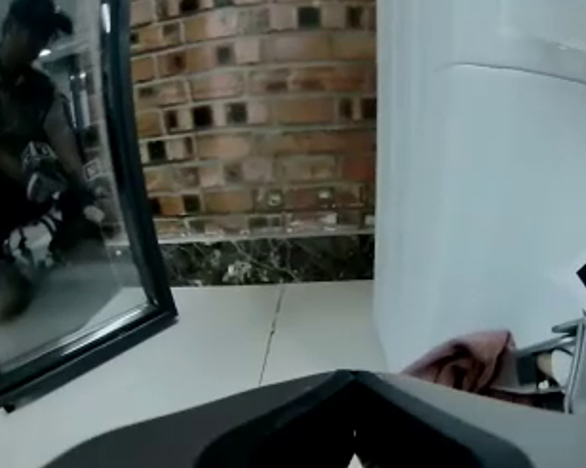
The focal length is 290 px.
> What's the camera depth reading for the surface at x=128, y=50? A rough figure will do. Don't use digits.
three hundred eighty-six millimetres
> how far is it the surface at x=128, y=50 to the surface at x=448, y=115
A rough figure will do. Don't use digits.
four hundred seventy-six millimetres
> Quick sanity check: the surface at x=242, y=128 more than 400 millimetres out from the camera? Write 1 for yes and 0 for no.
1
> Please report the distance between the lens and the surface at x=583, y=248. A rough figure will do. Don't use digits.
one hundred sixty-one millimetres
> Depth to the surface at x=448, y=115, please. A rough figure will do. Don't use digits.
one hundred fifty-three millimetres
> Compute the depth of the surface at x=204, y=290 in camera coordinates. A rough figure will do. Don't use digits.
six hundred seventy-eight millimetres
